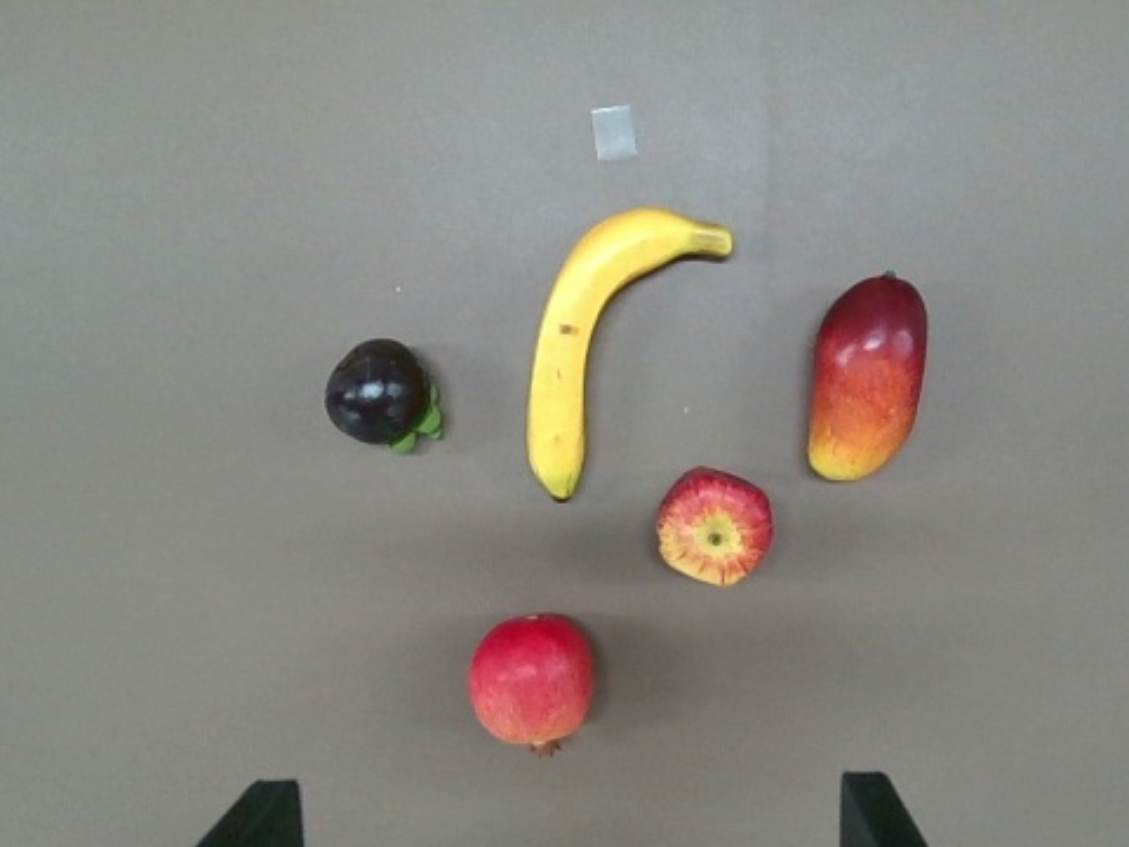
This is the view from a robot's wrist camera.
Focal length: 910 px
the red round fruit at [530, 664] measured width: 7.3 cm.
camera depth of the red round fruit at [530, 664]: 53.8 cm.
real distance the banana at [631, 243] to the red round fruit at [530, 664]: 25.3 cm.
